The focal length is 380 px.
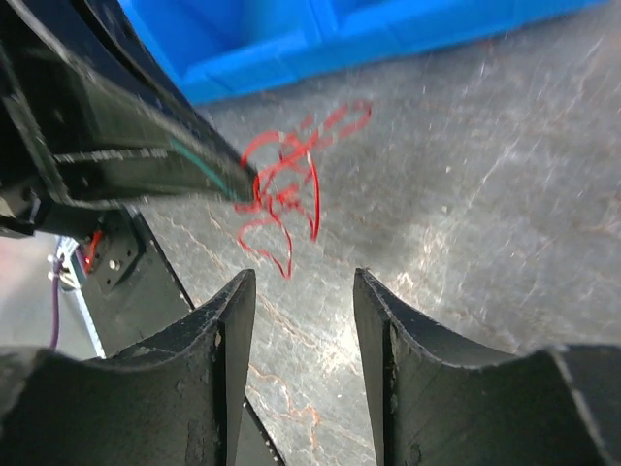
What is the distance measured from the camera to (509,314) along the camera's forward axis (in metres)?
0.21

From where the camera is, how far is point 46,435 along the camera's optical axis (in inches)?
1.40

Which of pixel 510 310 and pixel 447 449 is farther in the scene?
pixel 510 310

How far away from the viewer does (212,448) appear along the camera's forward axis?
0.08 m

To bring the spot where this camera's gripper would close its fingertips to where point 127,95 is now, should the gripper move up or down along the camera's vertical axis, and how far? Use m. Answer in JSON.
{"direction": "up", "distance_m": 0.069}

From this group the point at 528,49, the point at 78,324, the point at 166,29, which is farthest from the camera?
the point at 78,324

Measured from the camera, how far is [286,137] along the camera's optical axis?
318 mm

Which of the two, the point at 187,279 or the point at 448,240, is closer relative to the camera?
the point at 448,240

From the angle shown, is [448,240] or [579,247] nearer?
[579,247]

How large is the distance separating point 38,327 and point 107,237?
0.17 meters

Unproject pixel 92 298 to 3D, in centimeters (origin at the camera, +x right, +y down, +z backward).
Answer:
(-23.5, 7.1, -41.0)

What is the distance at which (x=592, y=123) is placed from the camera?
204 mm

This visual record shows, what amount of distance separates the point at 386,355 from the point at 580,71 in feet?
0.72

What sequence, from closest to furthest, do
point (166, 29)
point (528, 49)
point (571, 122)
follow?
1. point (571, 122)
2. point (528, 49)
3. point (166, 29)

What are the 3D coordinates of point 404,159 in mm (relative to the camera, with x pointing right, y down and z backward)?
(65, -50, -258)

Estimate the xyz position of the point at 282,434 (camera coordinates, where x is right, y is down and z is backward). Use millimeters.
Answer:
(-18, 140, -262)

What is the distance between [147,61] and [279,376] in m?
0.21

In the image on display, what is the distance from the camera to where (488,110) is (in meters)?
0.23

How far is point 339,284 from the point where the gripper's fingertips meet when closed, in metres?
0.12

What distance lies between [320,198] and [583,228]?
0.539ft

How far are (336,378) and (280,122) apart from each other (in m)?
0.21

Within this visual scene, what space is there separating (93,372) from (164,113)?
0.13 metres

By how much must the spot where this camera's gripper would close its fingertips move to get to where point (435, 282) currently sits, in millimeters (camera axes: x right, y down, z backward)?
(79, 11, -81)

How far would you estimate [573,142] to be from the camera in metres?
0.21

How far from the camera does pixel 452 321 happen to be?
0.22 m

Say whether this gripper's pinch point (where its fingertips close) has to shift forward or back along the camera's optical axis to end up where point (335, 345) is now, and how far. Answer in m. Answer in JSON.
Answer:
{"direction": "forward", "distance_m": 0.107}

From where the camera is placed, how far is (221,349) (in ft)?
0.29
